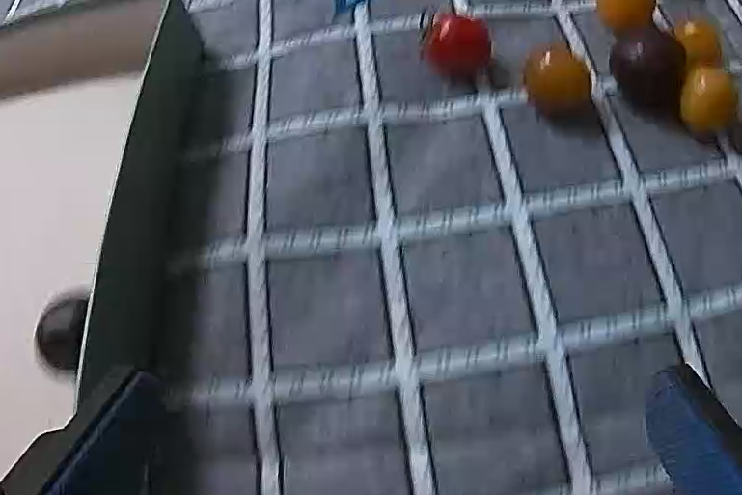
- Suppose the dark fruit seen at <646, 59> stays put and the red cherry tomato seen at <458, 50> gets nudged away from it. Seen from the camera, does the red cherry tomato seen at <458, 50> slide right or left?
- Left
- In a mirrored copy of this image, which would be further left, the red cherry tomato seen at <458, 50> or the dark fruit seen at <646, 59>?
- The dark fruit
